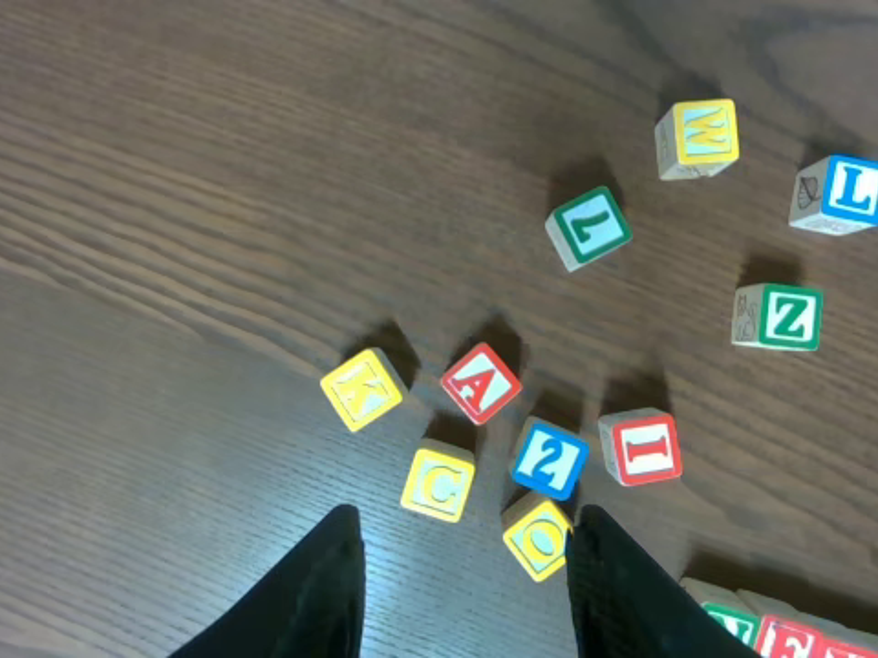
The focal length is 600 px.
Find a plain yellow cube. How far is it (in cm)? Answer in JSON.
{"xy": [536, 523], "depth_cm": 28.4}
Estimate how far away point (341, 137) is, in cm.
31.9
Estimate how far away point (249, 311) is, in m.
0.318
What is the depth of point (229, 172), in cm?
31.9
